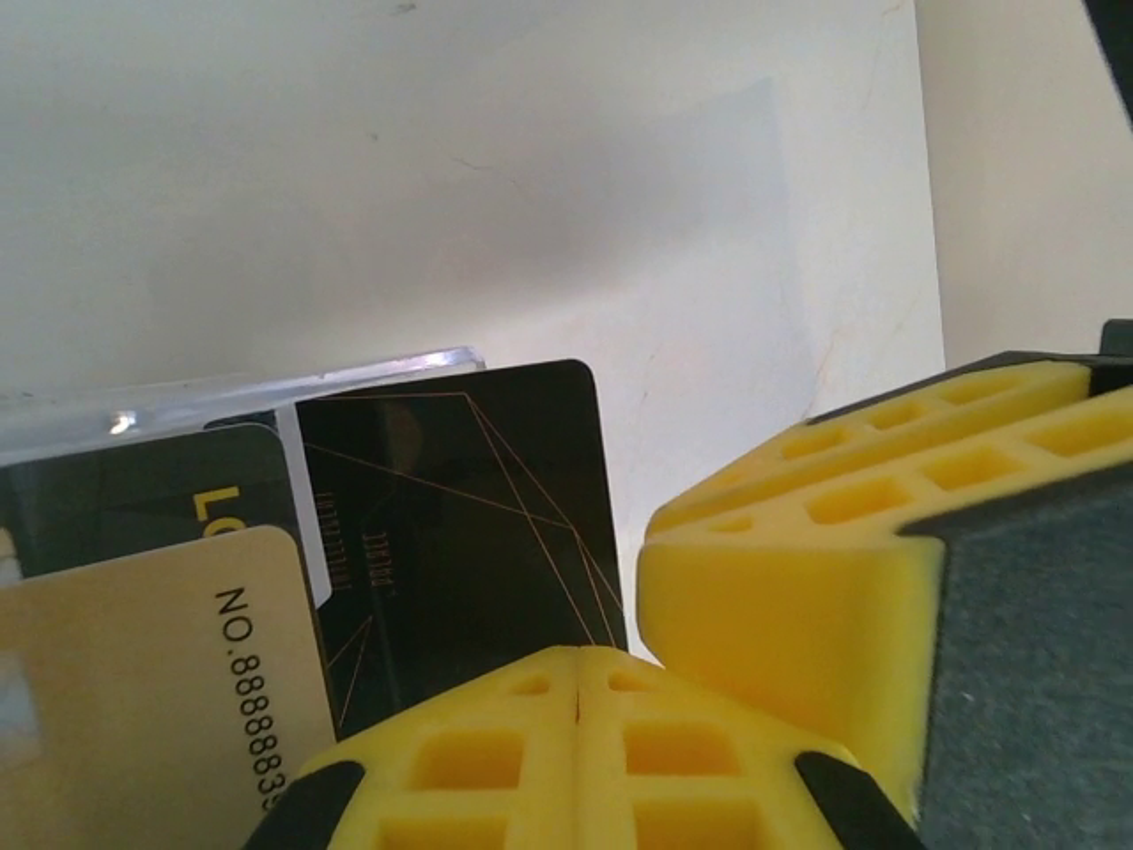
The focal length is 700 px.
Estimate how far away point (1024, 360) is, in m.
0.100
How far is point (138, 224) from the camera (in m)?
0.111
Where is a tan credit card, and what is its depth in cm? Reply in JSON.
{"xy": [163, 691], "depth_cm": 7.2}
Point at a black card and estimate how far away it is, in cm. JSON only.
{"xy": [462, 491], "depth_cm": 8.6}
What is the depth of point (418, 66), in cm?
15.0
